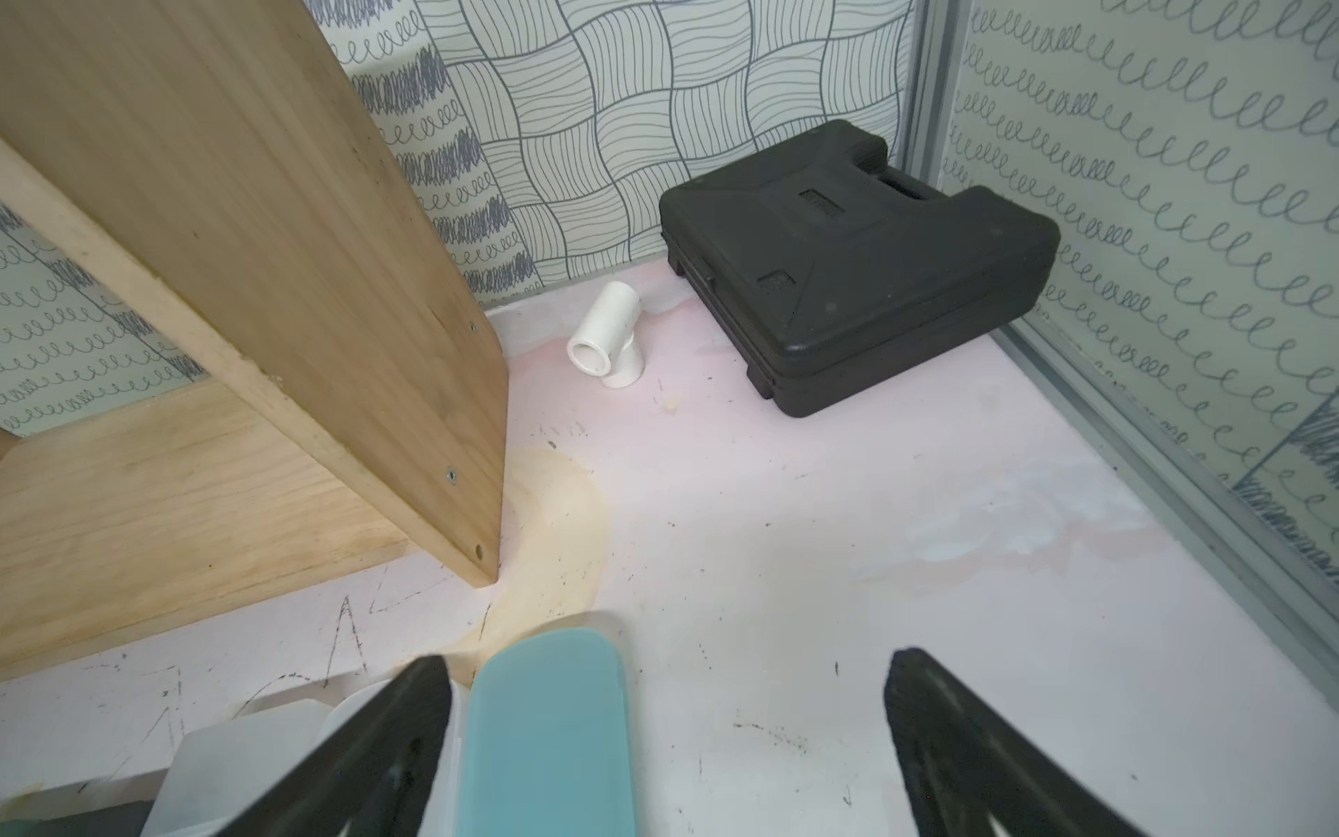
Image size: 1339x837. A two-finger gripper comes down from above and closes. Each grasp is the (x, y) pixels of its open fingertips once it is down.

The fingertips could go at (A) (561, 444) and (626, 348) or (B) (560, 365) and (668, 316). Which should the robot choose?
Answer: B

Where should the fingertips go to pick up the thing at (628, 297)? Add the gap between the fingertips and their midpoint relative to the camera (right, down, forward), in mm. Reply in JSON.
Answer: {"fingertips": [[567, 383], [653, 309]], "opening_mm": 89, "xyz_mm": [-38, -46, 352]}

